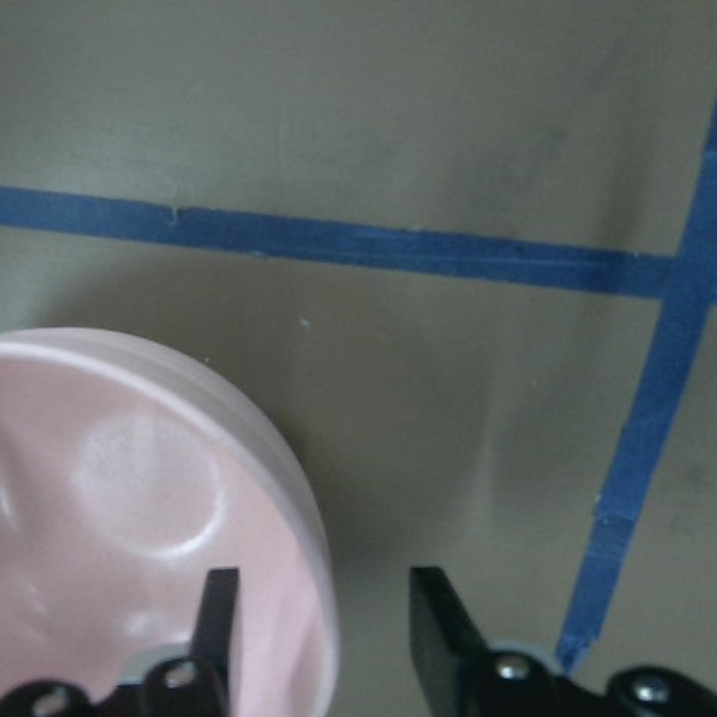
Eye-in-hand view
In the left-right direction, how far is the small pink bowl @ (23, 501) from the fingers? Left: 8.6 centimeters.
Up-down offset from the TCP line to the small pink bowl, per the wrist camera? Up: 1.2 centimeters.
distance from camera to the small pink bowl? 20.4 centimeters.
